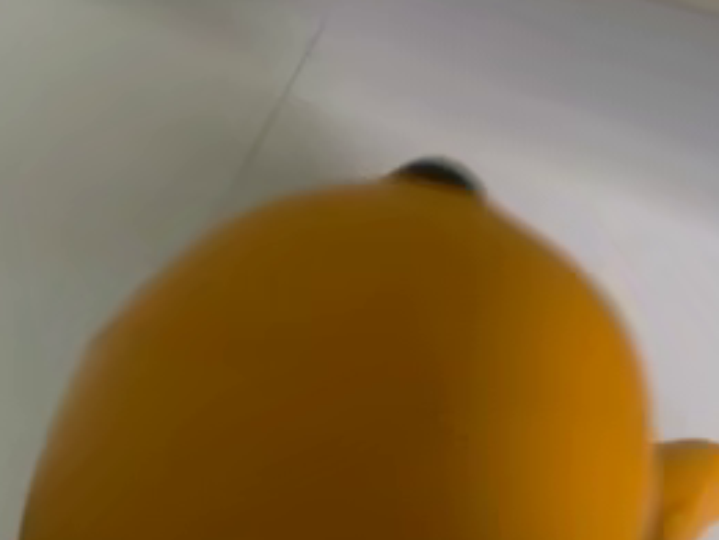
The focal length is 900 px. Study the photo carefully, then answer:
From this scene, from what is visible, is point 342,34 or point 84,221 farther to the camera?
point 342,34

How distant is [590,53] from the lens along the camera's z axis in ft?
0.794

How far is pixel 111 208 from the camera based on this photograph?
0.222 m

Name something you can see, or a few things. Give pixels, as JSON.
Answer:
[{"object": "round orange-yellow toy", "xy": [342, 519]}]

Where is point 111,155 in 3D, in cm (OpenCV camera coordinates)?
(-6.2, -2.9, 22.9)

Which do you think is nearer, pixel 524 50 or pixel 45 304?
pixel 45 304

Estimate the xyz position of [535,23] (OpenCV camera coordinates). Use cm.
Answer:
(4.8, -6.7, 24.6)

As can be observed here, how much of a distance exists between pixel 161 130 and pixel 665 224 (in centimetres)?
12.9

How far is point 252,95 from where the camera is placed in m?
0.237

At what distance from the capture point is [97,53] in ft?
0.798

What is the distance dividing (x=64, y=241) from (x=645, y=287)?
14.0 centimetres

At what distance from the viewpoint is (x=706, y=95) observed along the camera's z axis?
0.773 ft

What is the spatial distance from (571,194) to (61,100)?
5.24 inches

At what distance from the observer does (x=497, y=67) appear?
0.787ft

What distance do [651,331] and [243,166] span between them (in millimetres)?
107

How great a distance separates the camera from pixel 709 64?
240 millimetres

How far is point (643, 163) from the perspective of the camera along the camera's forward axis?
0.226 metres
